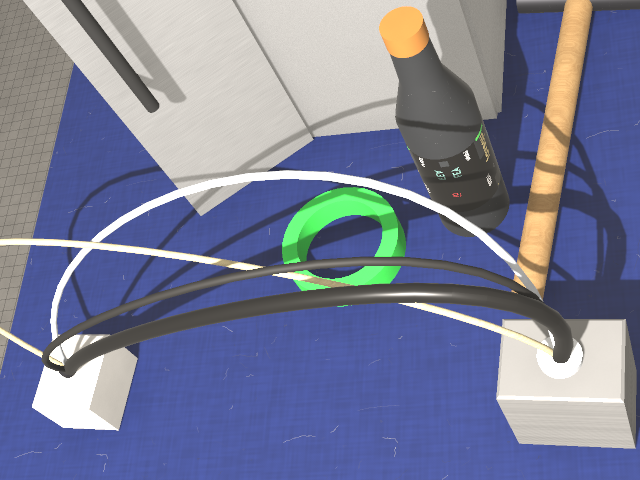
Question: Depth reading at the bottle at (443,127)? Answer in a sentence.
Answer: The depth is 728 mm.

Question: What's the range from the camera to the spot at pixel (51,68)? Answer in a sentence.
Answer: That's 2301 mm.

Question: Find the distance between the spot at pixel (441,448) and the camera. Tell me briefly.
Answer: Estimated at 764 mm.

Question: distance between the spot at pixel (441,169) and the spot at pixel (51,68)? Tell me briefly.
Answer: 1718 mm

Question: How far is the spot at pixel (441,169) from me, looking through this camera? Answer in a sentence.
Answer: Its depth is about 765 mm.

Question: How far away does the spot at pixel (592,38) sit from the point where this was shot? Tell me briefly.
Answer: Roughly 908 mm from the viewpoint.

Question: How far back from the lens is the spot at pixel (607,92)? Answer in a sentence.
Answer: The spot at pixel (607,92) sits about 874 mm away.

